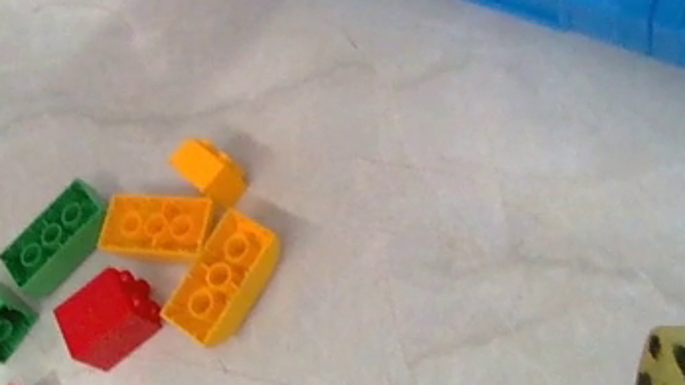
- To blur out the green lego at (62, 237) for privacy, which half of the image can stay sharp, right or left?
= right
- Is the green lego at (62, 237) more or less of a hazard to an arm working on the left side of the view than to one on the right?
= more
